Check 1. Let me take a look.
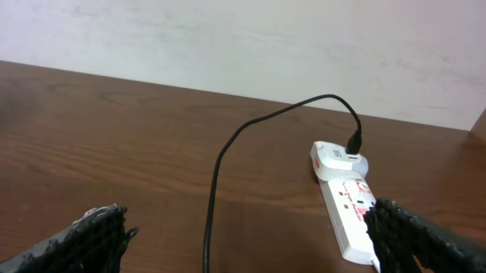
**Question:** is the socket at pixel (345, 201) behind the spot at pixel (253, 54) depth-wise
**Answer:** no

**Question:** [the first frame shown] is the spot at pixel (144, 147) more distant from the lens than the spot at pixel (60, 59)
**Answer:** no

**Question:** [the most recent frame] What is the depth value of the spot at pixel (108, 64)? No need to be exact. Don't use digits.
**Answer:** twenty-three inches

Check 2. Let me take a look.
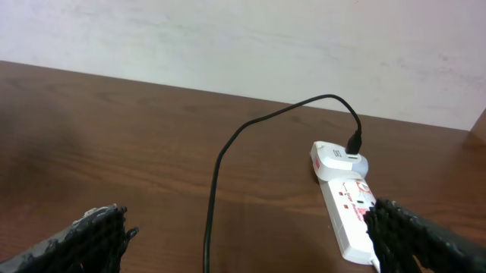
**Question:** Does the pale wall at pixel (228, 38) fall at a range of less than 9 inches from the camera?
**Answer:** no

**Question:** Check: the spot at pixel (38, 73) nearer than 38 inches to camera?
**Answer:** yes

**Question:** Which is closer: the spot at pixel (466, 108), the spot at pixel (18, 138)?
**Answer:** the spot at pixel (18, 138)

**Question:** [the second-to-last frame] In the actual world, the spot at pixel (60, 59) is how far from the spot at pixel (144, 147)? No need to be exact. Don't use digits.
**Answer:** sixteen inches

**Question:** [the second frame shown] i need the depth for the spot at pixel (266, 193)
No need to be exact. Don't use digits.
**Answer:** thirteen inches

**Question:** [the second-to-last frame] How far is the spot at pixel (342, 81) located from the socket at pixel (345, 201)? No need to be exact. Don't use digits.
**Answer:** fourteen inches

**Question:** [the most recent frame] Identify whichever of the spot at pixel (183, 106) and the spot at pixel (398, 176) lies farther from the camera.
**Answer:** the spot at pixel (183, 106)

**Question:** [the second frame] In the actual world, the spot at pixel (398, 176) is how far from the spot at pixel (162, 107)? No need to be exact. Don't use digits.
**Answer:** eighteen inches

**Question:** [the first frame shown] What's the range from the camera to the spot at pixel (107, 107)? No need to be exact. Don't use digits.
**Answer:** nineteen inches

